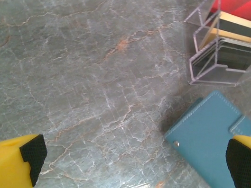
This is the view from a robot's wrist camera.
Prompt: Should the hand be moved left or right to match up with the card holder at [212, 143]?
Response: right

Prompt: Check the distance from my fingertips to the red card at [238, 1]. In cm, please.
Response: 24.1 centimetres

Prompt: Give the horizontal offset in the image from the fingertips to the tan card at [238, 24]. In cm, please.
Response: 13.3 centimetres to the right

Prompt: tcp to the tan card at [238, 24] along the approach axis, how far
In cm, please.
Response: 18.0 centimetres

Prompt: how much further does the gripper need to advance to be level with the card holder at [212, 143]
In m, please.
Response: 0.079 metres

